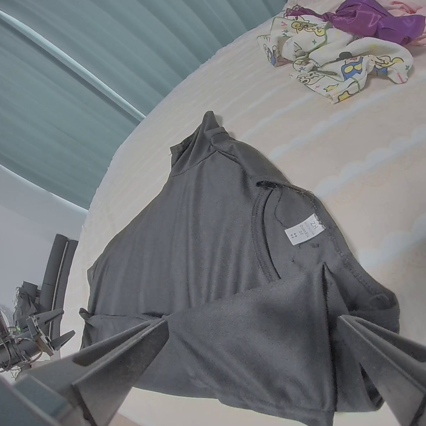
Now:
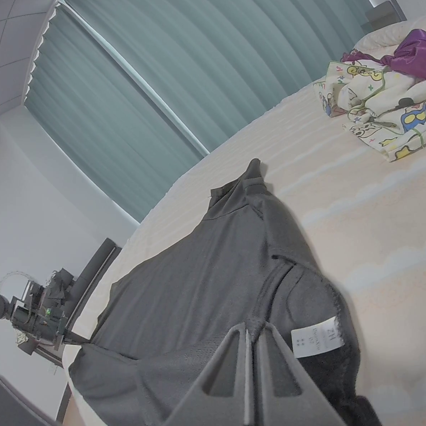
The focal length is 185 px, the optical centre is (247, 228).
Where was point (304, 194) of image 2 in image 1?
[265, 135]
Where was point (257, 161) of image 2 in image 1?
[211, 113]
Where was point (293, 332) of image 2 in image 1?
[286, 231]
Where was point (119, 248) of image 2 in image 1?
[73, 240]
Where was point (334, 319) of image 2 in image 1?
[314, 215]
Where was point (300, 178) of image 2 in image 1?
[258, 123]
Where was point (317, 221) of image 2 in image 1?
[283, 154]
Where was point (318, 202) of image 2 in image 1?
[279, 140]
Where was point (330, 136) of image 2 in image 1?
[278, 84]
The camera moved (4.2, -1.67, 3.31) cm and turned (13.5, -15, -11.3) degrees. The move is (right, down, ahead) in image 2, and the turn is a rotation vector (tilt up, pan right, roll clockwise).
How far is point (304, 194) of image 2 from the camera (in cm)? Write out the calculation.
In image 1: (265, 135)
Lens distortion: too large to triangulate
Depth ≈ 21.5 cm
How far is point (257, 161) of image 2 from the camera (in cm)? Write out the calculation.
In image 1: (211, 113)
Lens distortion: too large to triangulate
Depth ≈ 33.9 cm
